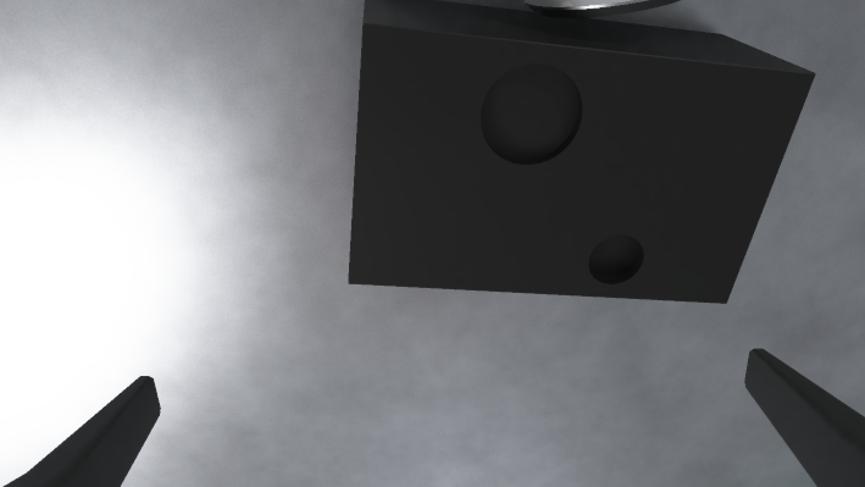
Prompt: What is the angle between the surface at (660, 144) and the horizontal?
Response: 0 deg

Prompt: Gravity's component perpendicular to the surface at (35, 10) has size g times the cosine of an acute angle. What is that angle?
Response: 0 deg

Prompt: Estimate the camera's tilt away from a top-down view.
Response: 28 deg

